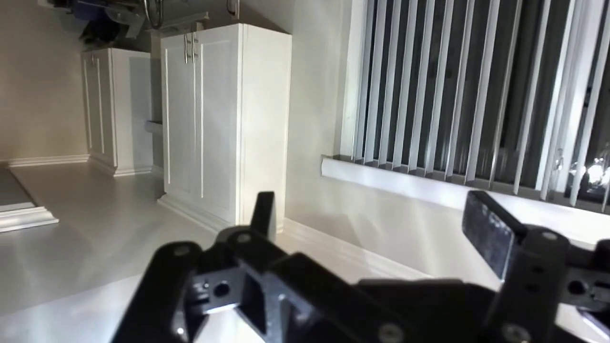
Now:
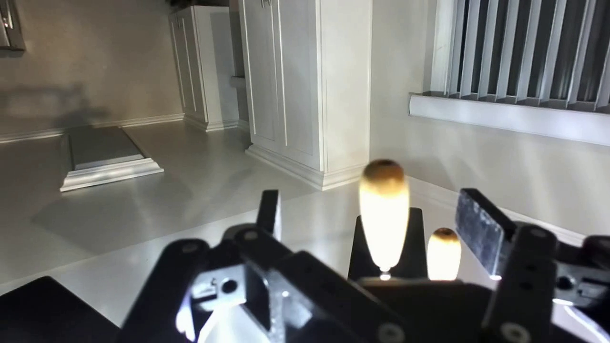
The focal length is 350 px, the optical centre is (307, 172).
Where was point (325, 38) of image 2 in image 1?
[246, 99]
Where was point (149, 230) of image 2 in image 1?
[34, 294]
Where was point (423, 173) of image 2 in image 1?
[334, 229]
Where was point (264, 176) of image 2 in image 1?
[176, 230]
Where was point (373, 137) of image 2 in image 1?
[289, 193]
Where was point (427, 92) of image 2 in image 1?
[337, 156]
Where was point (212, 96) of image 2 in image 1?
[125, 140]
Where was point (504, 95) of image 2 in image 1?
[399, 164]
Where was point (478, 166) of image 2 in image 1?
[379, 225]
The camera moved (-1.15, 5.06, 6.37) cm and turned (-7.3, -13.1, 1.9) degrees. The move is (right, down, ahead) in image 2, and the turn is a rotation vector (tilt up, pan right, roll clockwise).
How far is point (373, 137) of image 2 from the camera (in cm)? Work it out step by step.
Same point in image 1: (289, 193)
Lens distortion: small
Without the rotation = (289, 193) rotated by (7.3, 13.1, -1.9) degrees = (370, 147)
Parallax in y = 147 - 137 = 10 px
Pixels from centre = 147 - 172 = -25 px
Depth = (focal length · move down - pixels from centre · move ahead) / parallax = (350 · 5.06 - (-25) · 6.37) / 10 = (1771 - (-159.25)) / 10 = 1930.25 / 10 = 193.0 cm
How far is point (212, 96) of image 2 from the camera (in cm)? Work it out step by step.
Same point in image 1: (125, 140)
Lens distortion: small
Without the rotation = (125, 140) rotated by (7.3, 13.1, -1.9) degrees = (214, 103)
Parallax in y = 103 - 96 = 7 px, too small to triangulate
Depth by eye ≈ 338.4 cm
